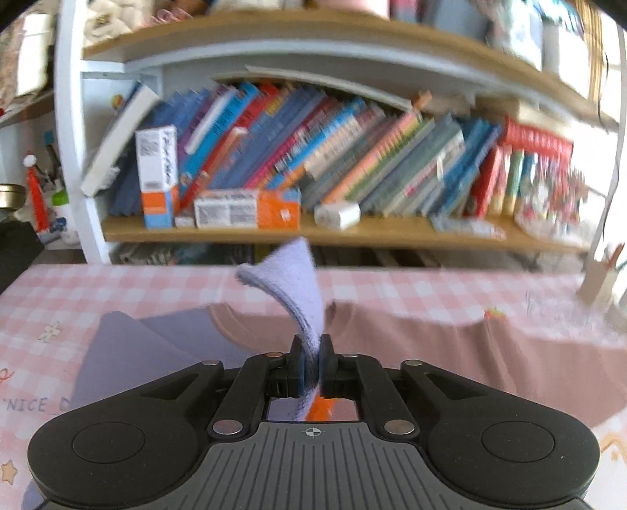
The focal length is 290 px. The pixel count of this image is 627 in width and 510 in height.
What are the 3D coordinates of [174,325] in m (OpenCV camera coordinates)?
(-0.137, 0.053, 0.260)

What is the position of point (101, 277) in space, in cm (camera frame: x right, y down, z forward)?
(-30.5, 0.9, 33.9)

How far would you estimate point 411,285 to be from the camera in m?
0.361

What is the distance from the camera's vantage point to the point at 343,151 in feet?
1.335

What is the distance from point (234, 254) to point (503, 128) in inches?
20.87

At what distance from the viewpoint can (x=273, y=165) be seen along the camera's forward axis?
398 millimetres

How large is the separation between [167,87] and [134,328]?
525mm

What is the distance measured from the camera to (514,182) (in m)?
0.473

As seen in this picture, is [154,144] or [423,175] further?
[423,175]

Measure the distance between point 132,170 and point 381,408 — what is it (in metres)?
0.472

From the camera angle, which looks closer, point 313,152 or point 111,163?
point 111,163

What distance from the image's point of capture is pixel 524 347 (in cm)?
24.2

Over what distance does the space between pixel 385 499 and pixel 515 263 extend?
26.45 inches

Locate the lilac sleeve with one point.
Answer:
(294, 298)

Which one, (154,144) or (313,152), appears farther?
(313,152)

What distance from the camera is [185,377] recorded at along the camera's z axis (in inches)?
3.15

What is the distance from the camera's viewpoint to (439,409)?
63 millimetres

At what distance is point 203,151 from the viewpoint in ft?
1.246
